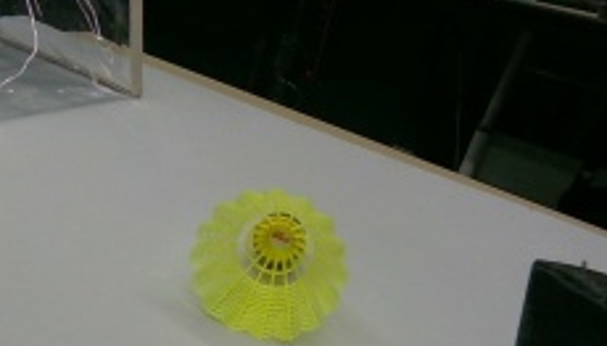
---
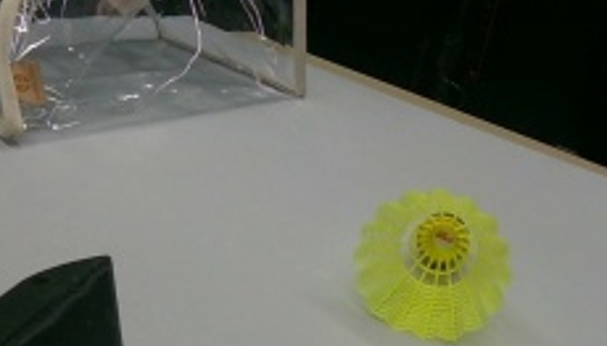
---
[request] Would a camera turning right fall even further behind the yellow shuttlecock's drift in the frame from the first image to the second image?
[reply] no
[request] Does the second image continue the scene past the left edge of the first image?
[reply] yes
